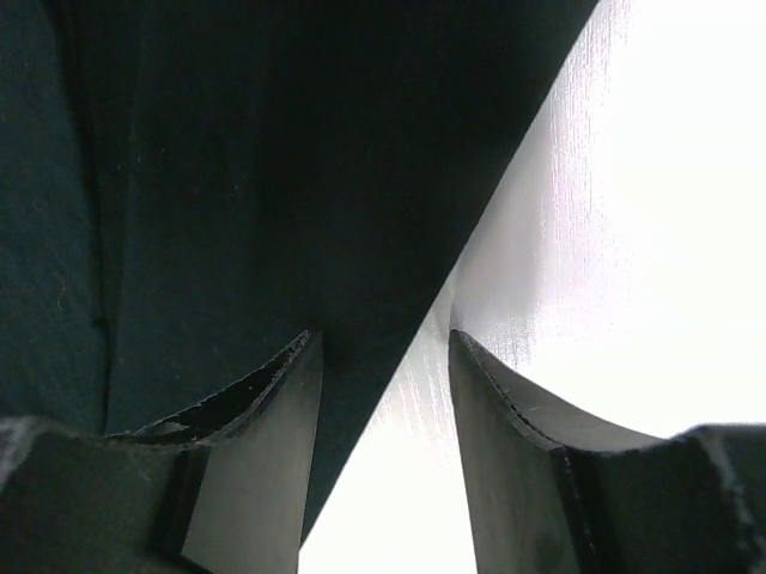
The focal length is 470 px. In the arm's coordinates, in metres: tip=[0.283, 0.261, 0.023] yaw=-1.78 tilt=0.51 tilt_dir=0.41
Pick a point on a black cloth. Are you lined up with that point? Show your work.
Black cloth: at (235, 176)
Where the gripper would land: (396, 317)
Offset right in the picture ≈ -0.052 m
Offset up in the picture ≈ 0.046 m
Picture right, in the arm's axes = (cos(yaw), sin(yaw)) = (cos(-1.78), sin(-1.78)) = (-0.208, -0.978)
Picture up, in the arm's axes = (-sin(yaw), cos(yaw)) = (0.978, -0.208)
Move = offset right * picture right + offset up * picture up = -0.052 * (-0.208, -0.978) + 0.046 * (0.978, -0.208) = (0.056, 0.041) m
Goal = tip + move = (0.283, 0.261) + (0.056, 0.041) = (0.339, 0.302) m
Distance to move = sqrt(0.056^2 + 0.041^2) = 0.069 m
Lined up (within 0.02 m)? 0.069 >= 0.02, so no
